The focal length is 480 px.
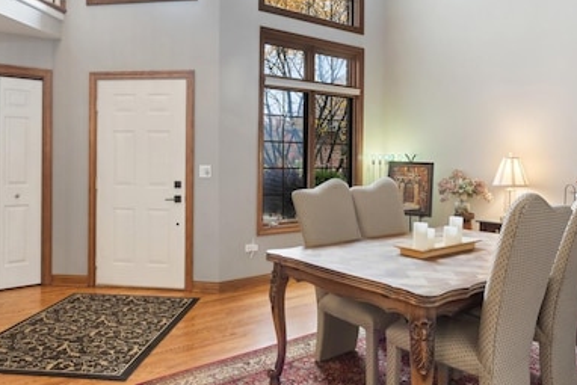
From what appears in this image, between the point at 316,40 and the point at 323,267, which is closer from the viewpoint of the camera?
the point at 323,267

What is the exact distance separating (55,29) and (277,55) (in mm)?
2146

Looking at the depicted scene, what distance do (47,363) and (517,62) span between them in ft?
14.7

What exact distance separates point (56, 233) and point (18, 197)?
48 centimetres

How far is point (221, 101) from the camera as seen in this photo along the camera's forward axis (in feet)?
14.5

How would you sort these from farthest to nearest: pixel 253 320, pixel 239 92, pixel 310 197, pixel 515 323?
pixel 239 92 > pixel 253 320 > pixel 310 197 > pixel 515 323

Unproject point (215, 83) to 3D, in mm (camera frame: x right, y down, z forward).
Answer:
(-680, -1014, 4382)

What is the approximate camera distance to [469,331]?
2.24 m

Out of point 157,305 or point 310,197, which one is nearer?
point 310,197

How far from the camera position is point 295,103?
5100 mm

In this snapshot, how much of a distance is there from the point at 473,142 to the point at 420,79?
952 mm

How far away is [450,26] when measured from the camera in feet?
16.2

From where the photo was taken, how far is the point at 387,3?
5.57 metres

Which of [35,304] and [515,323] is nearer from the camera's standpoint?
[515,323]

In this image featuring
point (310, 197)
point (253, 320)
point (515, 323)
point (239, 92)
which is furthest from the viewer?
point (239, 92)

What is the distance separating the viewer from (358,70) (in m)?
5.46

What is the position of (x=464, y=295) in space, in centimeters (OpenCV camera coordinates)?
(74, 43, 206)

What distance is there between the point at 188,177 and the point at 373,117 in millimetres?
2372

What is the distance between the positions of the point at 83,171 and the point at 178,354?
7.40 feet

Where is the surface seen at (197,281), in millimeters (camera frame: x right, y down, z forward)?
(-851, 816, 4516)

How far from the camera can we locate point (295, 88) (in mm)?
5019

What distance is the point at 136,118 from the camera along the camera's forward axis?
177 inches

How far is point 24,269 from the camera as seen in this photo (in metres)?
4.56
